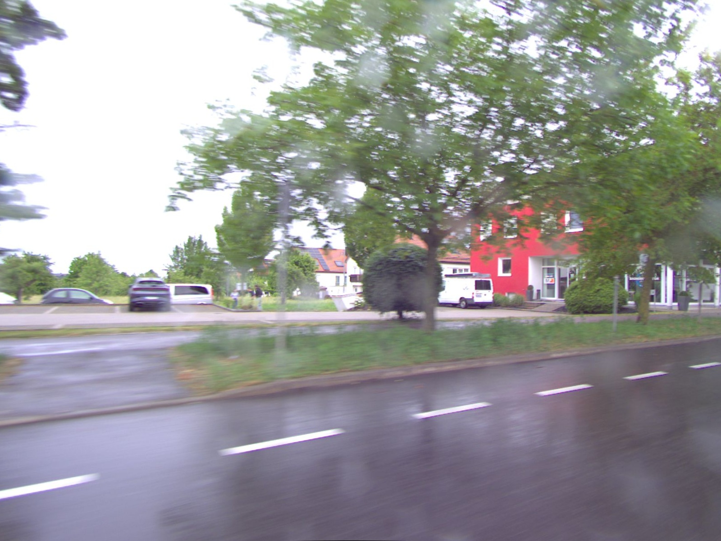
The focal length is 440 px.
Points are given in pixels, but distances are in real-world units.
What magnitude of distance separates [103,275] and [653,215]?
46213 mm

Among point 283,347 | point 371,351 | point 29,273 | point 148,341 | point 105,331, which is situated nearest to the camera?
point 283,347

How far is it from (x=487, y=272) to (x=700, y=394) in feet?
70.7

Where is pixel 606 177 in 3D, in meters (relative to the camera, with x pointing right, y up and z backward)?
(4.69, 1.70, -8.56)

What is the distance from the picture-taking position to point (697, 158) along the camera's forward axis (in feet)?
32.2

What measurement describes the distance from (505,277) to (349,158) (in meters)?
30.1

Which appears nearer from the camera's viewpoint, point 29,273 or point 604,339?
point 604,339

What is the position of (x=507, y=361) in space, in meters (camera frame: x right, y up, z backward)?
(2.50, -1.49, -7.60)

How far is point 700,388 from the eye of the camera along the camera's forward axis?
13960mm

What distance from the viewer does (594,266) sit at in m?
15.0

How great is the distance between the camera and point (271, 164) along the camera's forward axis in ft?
26.0

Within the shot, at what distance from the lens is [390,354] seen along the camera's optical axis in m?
6.93

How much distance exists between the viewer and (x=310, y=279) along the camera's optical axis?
5212 centimetres

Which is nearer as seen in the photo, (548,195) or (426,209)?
(426,209)

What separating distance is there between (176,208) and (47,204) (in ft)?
6.04

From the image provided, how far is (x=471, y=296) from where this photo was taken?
29392 mm

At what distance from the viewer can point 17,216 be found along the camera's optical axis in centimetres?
610

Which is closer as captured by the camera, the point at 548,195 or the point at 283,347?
the point at 283,347

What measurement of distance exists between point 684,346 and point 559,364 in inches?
171

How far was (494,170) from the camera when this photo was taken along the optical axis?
7915 millimetres

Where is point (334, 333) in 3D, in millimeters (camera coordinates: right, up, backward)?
(-471, -1086, -7912)

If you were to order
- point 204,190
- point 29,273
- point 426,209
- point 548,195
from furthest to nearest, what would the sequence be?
point 29,273
point 548,195
point 426,209
point 204,190

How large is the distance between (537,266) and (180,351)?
2981 centimetres
